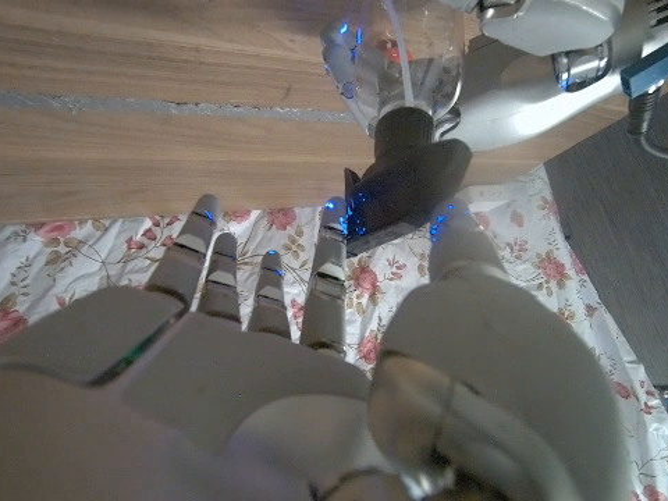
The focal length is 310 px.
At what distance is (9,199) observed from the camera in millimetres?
383

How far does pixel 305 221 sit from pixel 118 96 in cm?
39.6

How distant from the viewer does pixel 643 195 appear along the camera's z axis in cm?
154.0

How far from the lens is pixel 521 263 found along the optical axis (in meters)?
0.880

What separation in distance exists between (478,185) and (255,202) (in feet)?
1.883

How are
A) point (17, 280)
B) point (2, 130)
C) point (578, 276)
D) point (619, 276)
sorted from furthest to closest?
point (619, 276), point (578, 276), point (17, 280), point (2, 130)

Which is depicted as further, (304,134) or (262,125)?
(304,134)

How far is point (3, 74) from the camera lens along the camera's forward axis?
244 mm

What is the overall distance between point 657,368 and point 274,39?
83.47 inches

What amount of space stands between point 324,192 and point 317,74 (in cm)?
28.8

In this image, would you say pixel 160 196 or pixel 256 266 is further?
pixel 256 266

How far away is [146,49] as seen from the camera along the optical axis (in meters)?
0.260

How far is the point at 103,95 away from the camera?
28.7 cm

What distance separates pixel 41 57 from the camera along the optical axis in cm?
24.1

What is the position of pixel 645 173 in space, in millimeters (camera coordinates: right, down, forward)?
(1414, -322, 1530)

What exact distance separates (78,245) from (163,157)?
0.228 meters

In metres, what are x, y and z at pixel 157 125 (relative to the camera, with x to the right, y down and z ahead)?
(-0.199, -0.129, 0.342)

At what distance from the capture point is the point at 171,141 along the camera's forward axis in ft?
1.209

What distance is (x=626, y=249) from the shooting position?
1600mm

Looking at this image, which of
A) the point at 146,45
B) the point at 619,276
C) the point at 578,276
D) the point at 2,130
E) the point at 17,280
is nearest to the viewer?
the point at 146,45

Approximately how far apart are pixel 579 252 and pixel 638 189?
356mm

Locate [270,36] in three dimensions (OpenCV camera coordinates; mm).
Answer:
(-58, -178, 284)

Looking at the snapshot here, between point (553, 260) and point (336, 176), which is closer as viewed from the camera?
point (336, 176)
